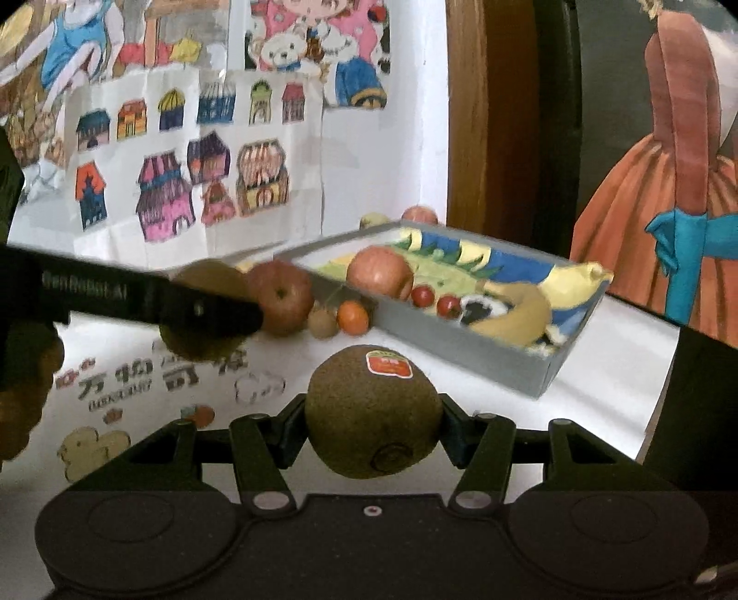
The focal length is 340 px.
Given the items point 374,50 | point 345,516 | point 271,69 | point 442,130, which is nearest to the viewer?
point 345,516

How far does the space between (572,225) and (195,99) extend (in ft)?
2.35

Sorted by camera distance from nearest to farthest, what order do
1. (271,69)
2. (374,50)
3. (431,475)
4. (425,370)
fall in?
(431,475)
(425,370)
(271,69)
(374,50)

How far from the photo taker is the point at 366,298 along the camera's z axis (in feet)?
1.02

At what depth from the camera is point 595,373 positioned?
25.2cm

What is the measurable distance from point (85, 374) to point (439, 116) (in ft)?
2.16

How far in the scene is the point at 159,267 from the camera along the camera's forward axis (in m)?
0.38

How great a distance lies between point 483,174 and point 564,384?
41.3 centimetres

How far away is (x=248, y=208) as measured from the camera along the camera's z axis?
0.43 m

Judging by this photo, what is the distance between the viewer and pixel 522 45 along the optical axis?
1.527ft

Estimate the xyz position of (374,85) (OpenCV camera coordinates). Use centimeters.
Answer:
(0.1, -39.2, 48.3)

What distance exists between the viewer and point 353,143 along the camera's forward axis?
0.51 m

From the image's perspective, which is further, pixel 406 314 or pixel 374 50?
pixel 374 50

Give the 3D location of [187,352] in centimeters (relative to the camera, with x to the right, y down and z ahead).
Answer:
(-9.8, 1.7, 16.1)

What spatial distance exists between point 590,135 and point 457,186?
12.49 inches

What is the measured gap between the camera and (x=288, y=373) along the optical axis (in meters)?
0.27

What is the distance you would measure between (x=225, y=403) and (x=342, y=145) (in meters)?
0.43

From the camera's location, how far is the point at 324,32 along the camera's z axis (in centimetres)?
38.8

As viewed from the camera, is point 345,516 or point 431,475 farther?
point 431,475

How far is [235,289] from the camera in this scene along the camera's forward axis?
0.18 m

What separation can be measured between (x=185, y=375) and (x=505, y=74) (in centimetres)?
65.8

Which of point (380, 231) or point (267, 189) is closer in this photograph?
point (267, 189)

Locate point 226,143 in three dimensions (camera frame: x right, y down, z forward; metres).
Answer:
(-0.193, -0.230, 0.382)
